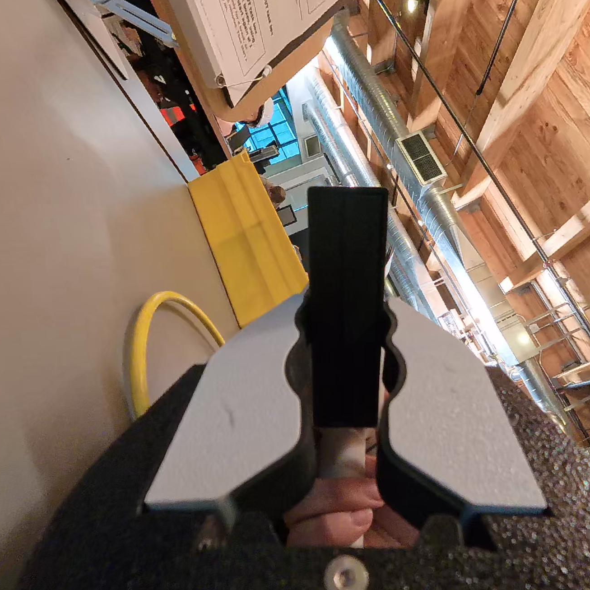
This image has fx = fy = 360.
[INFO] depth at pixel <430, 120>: 4.86 m
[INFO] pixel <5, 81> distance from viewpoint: 0.20 m
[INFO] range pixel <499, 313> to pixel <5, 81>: 4.18 m
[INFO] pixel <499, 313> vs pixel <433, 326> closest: pixel <433, 326>
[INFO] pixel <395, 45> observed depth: 5.04 m
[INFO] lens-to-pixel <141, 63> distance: 2.78 m
